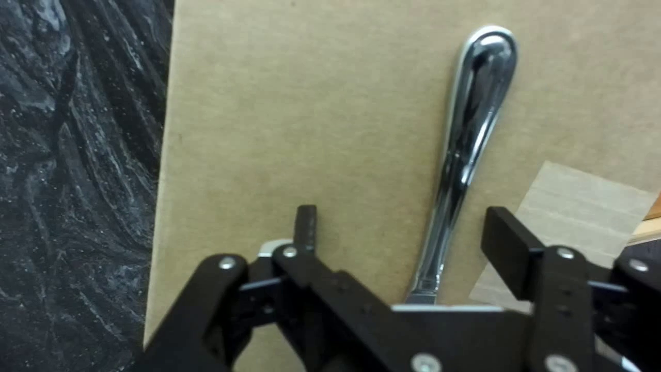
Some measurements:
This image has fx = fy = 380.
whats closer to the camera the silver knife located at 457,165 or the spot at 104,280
The silver knife located at 457,165.
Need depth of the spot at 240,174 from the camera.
About 6.2 inches.
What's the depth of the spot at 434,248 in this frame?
About 6.6 inches.
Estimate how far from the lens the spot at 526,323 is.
About 3.6 inches.
